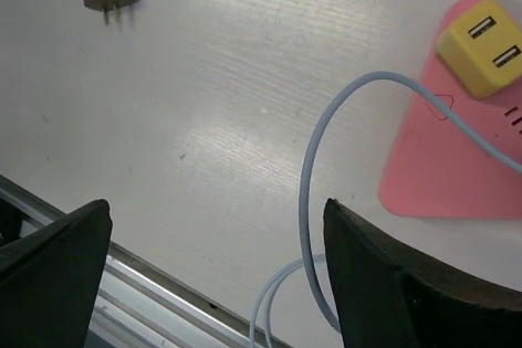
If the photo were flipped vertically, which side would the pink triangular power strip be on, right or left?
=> right
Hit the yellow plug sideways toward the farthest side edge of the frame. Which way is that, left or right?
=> left
